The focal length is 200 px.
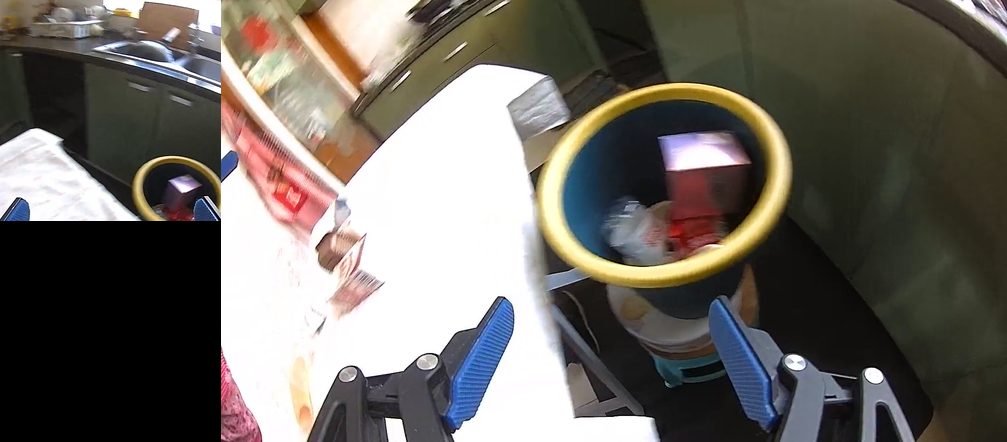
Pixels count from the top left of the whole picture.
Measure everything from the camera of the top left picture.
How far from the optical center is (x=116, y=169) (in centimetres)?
116.0

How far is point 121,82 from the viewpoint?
880 millimetres

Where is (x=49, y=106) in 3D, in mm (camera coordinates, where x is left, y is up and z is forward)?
(403, 33, 1314)

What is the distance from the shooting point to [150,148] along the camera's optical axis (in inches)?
36.51

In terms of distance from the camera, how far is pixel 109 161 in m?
1.17

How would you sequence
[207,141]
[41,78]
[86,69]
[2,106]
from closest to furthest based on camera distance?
[207,141], [86,69], [41,78], [2,106]

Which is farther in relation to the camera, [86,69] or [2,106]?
[2,106]

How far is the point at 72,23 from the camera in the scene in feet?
3.99

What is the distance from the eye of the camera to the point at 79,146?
129.8 cm

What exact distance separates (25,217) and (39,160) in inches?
14.49

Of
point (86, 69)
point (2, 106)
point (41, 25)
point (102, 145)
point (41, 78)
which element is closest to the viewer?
point (86, 69)

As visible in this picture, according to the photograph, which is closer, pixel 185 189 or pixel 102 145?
pixel 185 189

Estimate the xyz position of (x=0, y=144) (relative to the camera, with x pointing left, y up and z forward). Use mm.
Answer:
(921, -250, 1511)

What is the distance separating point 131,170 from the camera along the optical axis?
108.2 cm

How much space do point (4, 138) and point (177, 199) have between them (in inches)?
60.52

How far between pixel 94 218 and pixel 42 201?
0.11m

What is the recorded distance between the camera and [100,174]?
1231 millimetres

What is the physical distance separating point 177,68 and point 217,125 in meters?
0.28

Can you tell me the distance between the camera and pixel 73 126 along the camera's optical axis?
124.3 centimetres

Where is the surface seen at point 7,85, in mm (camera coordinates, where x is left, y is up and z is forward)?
(844, 231, 1534)

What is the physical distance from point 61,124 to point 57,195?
38.55 inches

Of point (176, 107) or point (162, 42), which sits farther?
point (162, 42)

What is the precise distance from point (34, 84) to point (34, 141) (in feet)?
3.09
